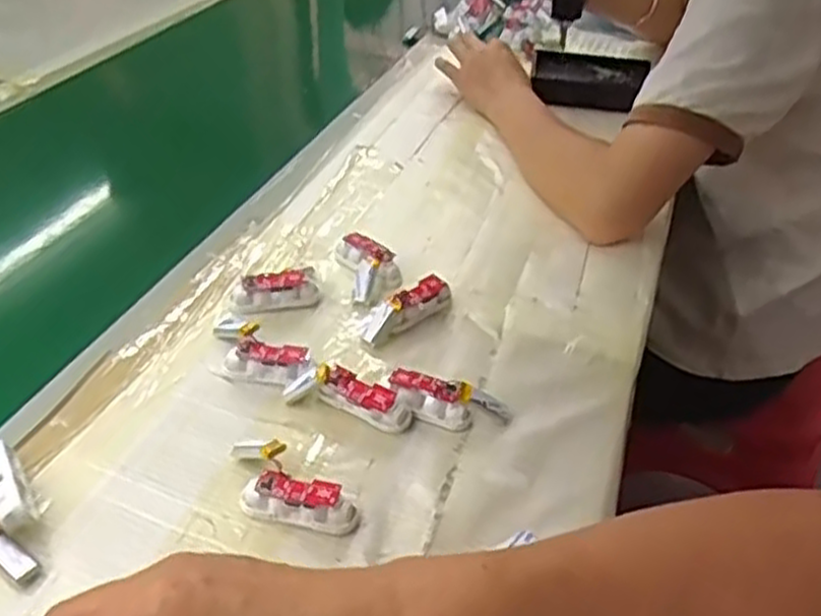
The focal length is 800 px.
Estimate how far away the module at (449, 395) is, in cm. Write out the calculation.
Edges: (391, 387), (512, 414)
Real span ~ 7.6 cm
Span in pixels = sqrt((512 - 391)**2 + (414 - 387)**2) = 124 px
Distance from the camera = focal length * real span / span in pixels = 800 * 7.6 / 124 = 49.0 cm
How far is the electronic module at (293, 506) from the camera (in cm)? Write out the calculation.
Edges: (242, 490), (361, 515)
Real span ~ 6.5 cm
Span in pixels = sqrt((361 - 242)**2 + (515 - 490)**2) = 122 px
Distance from the camera = focal length * real span / span in pixels = 800 * 6.5 / 122 = 42.6 cm
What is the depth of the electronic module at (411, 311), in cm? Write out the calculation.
Edges: (360, 337), (448, 285)
Real span ~ 7.2 cm
Span in pixels = sqrt((448 - 360)**2 + (337 - 285)**2) = 102 px
Distance from the camera = focal length * real span / span in pixels = 800 * 7.2 / 102 = 56.5 cm
